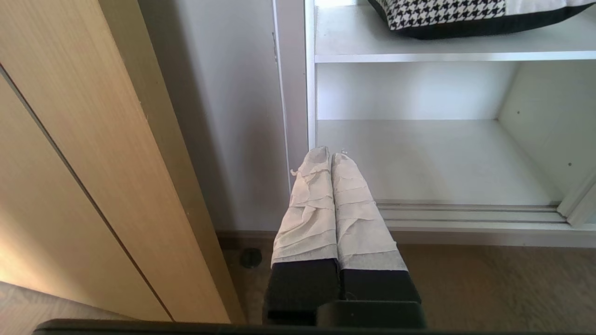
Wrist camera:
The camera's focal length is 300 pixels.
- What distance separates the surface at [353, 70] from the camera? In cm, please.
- 115.9 cm.
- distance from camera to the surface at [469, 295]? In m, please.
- 0.791 m.
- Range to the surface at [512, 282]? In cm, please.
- 81.3 cm.
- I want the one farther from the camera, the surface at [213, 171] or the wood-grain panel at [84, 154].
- The surface at [213, 171].
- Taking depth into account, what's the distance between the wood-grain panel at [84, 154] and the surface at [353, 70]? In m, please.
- 0.992 m.
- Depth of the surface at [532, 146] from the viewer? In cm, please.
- 103.0 cm.
